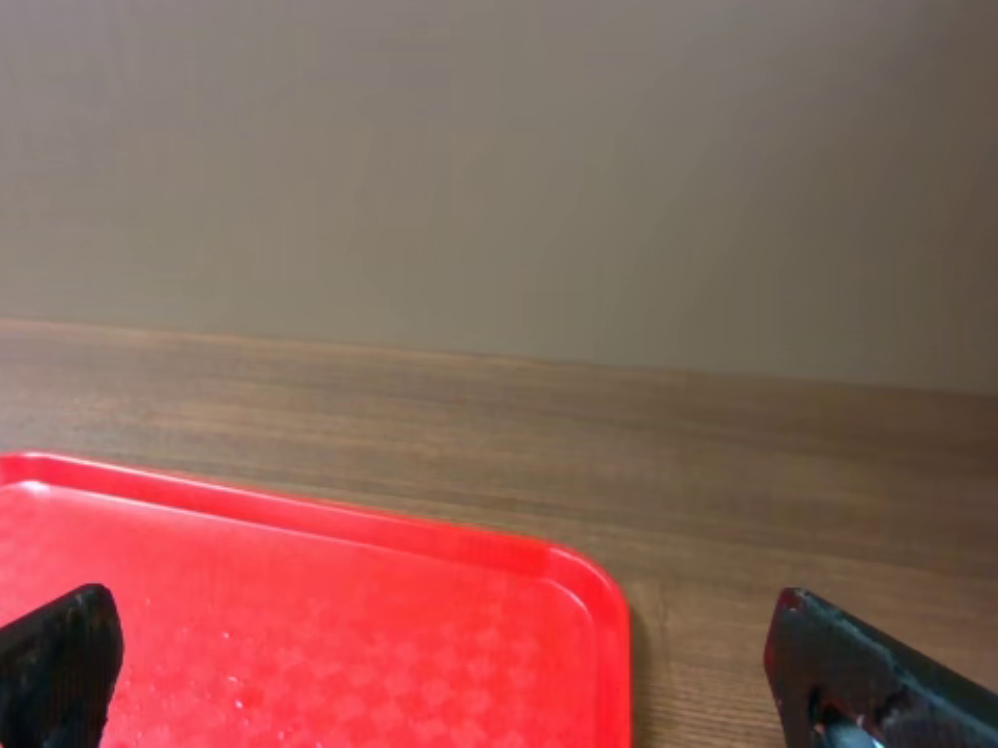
1. What 3D move, in the hand's own frame, puts the fingertips on the tray near (336,624)?
2.1 inches left; 7.1 inches down; 7.0 inches forward
